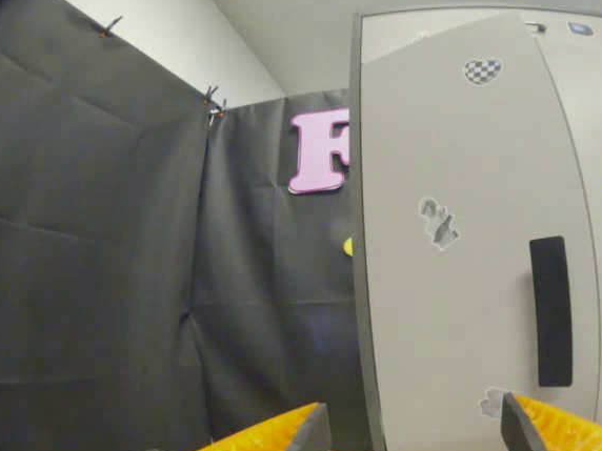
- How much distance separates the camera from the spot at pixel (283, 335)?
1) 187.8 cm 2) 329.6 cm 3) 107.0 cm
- 3
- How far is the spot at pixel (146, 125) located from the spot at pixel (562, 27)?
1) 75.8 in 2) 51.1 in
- 2
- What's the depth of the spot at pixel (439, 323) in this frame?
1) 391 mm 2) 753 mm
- 1
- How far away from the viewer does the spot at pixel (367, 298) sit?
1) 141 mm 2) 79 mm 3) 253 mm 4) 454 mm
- 4
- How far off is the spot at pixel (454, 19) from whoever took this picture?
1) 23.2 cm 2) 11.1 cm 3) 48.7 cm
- 3
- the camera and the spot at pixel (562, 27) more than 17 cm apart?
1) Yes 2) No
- 1
